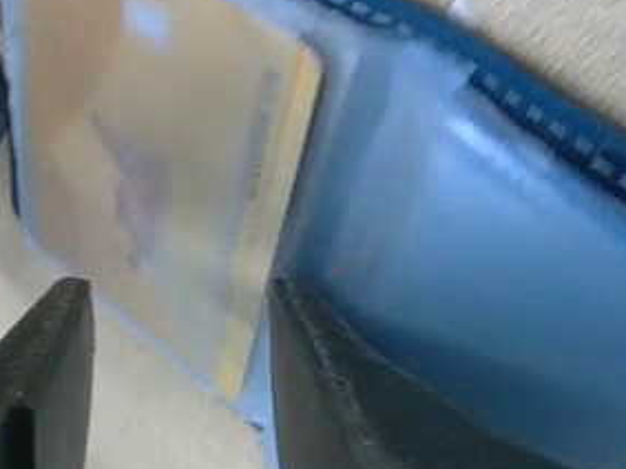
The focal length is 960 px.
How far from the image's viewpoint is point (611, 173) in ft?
0.34

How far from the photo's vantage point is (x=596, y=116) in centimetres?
10.6

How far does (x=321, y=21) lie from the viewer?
11.4 centimetres

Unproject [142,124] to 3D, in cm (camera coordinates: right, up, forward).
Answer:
(-2.7, 1.7, 14.7)

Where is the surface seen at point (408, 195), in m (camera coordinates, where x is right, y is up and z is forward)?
(0.011, 0.005, 0.119)

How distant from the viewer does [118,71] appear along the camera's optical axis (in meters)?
0.14

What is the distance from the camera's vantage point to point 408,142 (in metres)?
0.11

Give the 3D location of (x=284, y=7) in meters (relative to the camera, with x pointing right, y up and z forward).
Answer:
(-0.004, 0.027, 0.116)

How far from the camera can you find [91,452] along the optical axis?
0.26 meters

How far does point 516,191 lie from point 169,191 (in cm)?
6.5

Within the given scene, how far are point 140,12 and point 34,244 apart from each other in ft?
0.30

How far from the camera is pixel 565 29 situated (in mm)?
104

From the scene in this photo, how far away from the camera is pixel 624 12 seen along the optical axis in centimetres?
9.9

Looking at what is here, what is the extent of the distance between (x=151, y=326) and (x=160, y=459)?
6.0 cm

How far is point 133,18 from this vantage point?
13.3cm

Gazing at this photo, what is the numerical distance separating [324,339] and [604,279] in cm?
3.4

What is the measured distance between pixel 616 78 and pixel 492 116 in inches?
0.51
